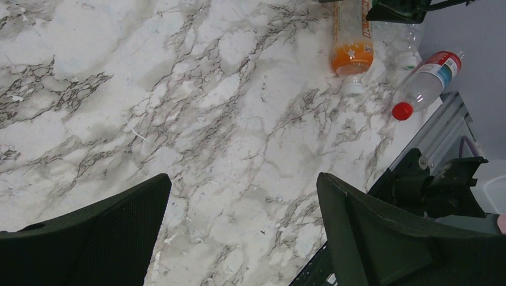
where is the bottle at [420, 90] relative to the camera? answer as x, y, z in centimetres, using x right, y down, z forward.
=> (32.8, -11.0, 50.8)
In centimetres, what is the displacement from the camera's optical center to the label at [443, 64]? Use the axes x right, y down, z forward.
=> (37.3, -16.3, 50.7)
